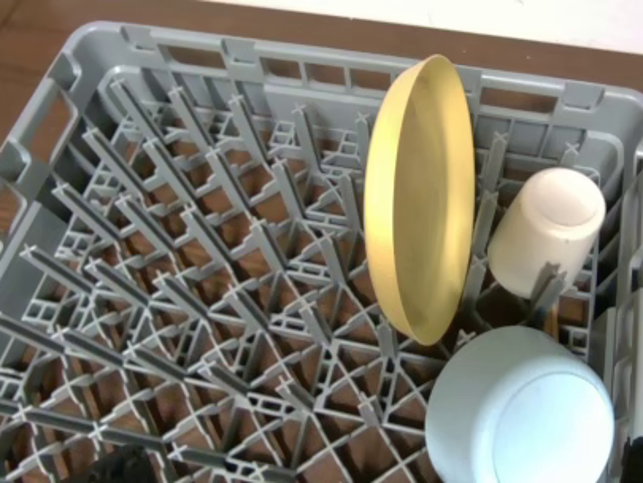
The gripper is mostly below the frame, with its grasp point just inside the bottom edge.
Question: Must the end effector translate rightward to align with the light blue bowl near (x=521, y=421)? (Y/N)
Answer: Y.

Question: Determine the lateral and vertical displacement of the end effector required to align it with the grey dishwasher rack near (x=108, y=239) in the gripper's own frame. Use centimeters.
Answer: 24.5 cm to the left; 9.2 cm down.

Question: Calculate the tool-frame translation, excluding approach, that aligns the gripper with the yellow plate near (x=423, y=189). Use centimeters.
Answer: 3.0 cm to the right; 3.1 cm down.

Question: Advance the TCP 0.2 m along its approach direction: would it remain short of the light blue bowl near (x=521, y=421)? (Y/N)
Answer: N.

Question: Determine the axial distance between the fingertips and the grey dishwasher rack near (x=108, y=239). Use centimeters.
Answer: Around 36.1 cm.

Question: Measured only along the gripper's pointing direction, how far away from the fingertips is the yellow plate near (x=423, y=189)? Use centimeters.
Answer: Around 30.1 cm.

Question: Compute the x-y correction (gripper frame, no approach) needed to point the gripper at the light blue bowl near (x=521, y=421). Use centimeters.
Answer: 7.8 cm to the right; 12.2 cm down.

